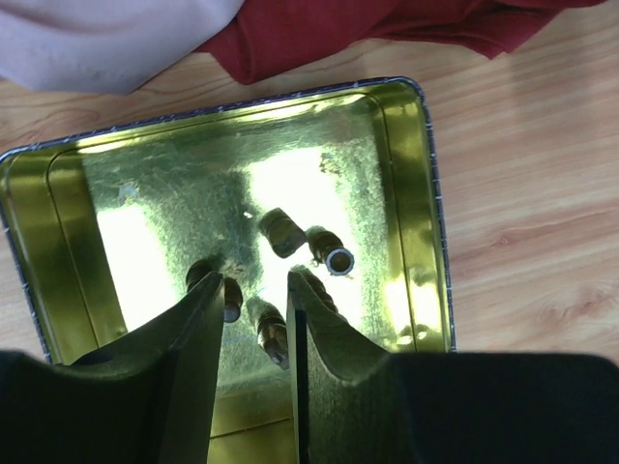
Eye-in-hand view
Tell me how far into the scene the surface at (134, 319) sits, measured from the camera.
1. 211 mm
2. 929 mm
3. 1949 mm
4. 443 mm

1

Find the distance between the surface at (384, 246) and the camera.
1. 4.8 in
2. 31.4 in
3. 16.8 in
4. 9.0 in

4

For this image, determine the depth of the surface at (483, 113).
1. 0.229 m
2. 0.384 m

1

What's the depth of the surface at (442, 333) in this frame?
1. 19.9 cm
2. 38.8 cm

1

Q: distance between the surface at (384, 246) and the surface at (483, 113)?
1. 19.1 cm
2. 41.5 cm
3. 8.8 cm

3

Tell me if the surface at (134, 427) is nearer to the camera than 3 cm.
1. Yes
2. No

2

